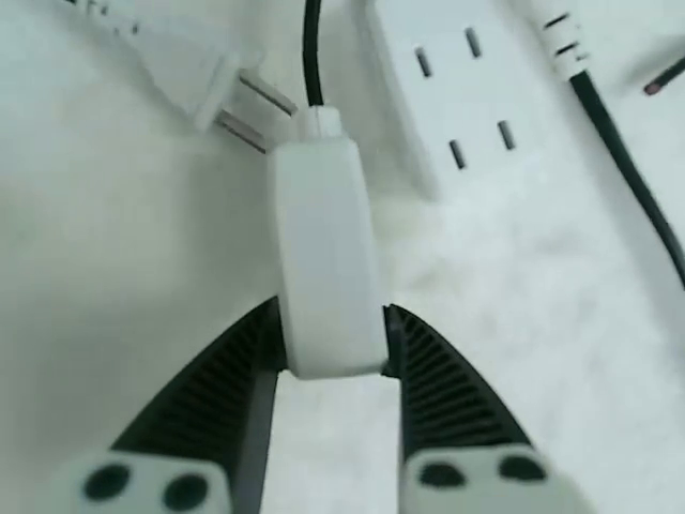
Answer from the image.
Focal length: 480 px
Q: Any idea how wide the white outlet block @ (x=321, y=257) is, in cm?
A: 2.2 cm
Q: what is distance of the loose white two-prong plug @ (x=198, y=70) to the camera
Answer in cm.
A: Somewhere near 13.6 cm.
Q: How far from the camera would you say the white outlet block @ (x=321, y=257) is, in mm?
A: 107 mm, roughly.
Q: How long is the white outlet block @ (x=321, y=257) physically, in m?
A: About 0.063 m, I think.
